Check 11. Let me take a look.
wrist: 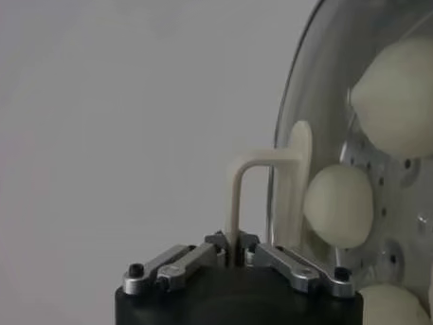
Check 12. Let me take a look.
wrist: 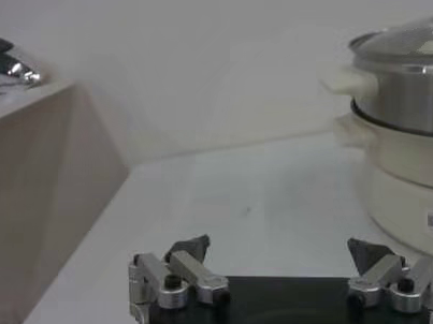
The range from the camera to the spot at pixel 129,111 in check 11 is 48 centimetres.
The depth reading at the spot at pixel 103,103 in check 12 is 79 centimetres.
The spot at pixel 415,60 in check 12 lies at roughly 29 centimetres from the camera.
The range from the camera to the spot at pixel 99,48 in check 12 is 74 centimetres.
